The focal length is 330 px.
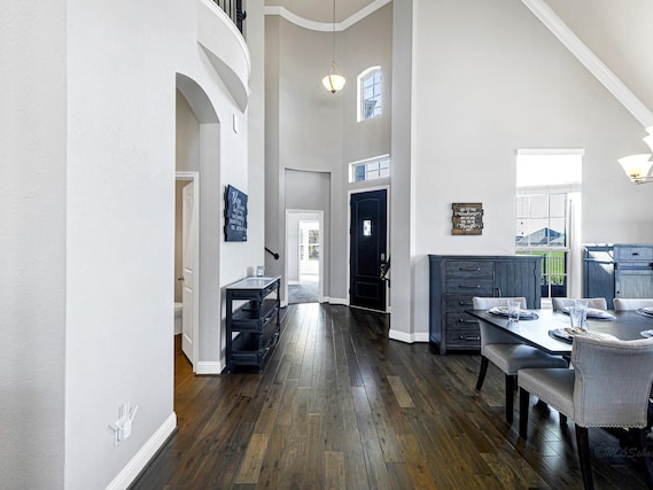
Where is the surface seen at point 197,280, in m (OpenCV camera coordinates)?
(-1.32, 0.37, 3.34)

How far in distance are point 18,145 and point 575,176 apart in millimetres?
5927

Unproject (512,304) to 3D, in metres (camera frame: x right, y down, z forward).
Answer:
(1.51, 0.49, 2.66)

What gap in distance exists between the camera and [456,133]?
15.0 feet

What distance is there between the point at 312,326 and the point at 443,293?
2.18 metres

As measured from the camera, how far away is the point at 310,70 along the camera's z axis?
6964mm

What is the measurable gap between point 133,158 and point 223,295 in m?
1.86

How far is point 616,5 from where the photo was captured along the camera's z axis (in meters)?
3.80

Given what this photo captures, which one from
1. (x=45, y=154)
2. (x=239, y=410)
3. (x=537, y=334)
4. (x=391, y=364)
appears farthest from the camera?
(x=391, y=364)

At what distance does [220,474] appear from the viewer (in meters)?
1.91

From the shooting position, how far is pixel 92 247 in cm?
147

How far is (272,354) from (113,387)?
8.04 feet

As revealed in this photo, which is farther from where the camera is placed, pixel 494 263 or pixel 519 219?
pixel 519 219

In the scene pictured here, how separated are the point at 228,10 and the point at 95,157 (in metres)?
3.38

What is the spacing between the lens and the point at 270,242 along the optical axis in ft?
22.1

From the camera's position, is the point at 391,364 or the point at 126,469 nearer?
the point at 126,469

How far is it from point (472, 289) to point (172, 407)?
11.5 ft

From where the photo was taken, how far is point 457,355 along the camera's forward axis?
4.05m

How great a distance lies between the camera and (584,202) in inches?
183

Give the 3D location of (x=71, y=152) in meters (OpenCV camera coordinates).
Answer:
(-1.07, -0.39, 1.36)

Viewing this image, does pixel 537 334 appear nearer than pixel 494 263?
Yes

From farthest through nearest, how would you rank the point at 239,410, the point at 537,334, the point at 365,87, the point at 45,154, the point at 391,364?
the point at 365,87
the point at 391,364
the point at 239,410
the point at 537,334
the point at 45,154

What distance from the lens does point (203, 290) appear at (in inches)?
131
